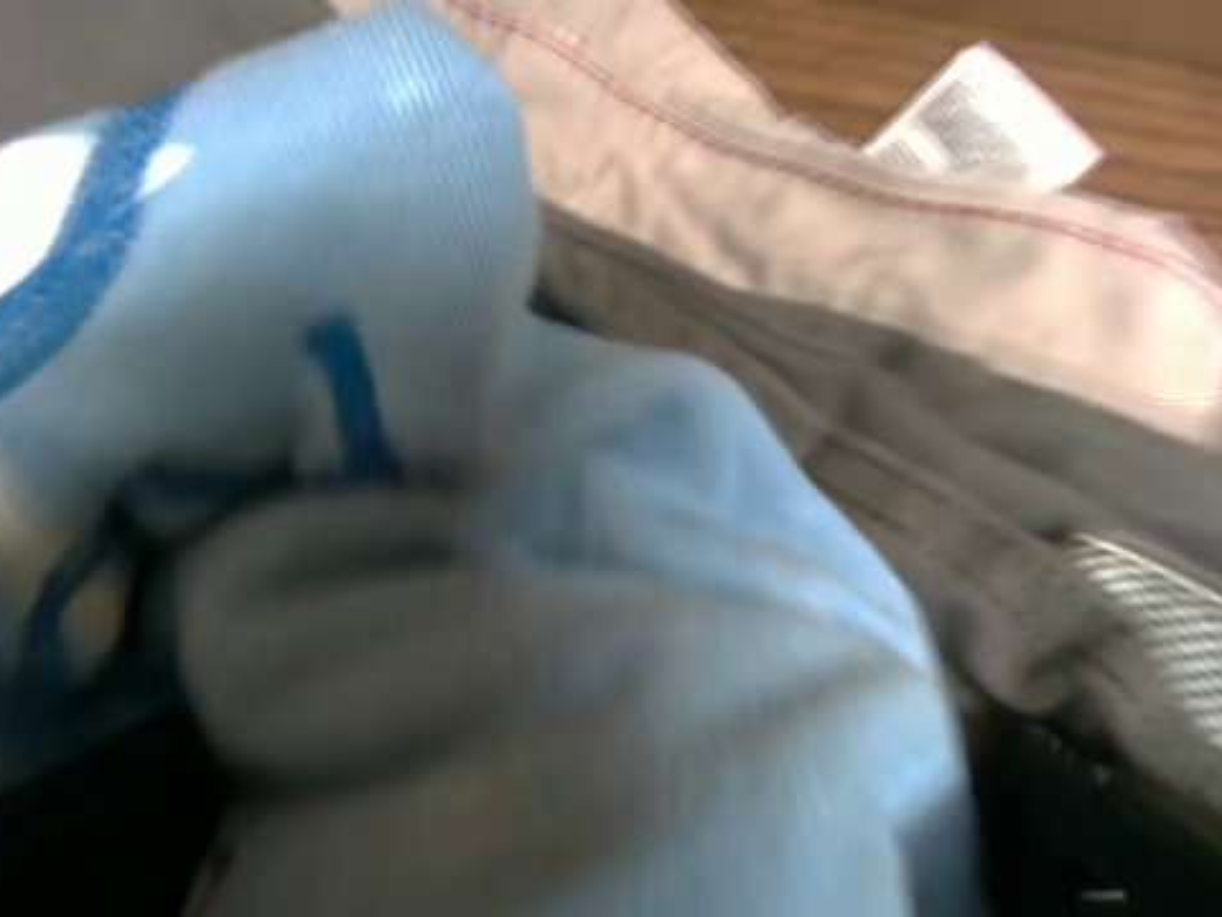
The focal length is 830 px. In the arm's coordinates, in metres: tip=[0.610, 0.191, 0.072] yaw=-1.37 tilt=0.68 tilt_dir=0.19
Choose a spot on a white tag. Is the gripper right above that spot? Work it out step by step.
White tag: pixel (978, 128)
Spot straight below the gripper: (608, 753)
Error right in the image ≈ 0.080 m
Error up in the image ≈ 0.124 m
Image right, in the arm's axes = (cos(yaw), sin(yaw)) = (cos(-1.37), sin(-1.37)) = (0.199, -0.980)
Image up, in the arm's axes = (-sin(yaw), cos(yaw)) = (0.980, 0.199)
Move = error right * image right + error up * image up = 0.080 * (0.199, -0.980) + 0.124 * (0.980, 0.199) = (0.137, -0.054) m
Goal = tip + move = (0.610, 0.191) + (0.137, -0.054) = (0.747, 0.137) m
Length of the move = sqrt(0.137^2 + (-0.054)^2) = 0.147 m
Lined up (within 0.02 m)? 0.147 >= 0.02, so no
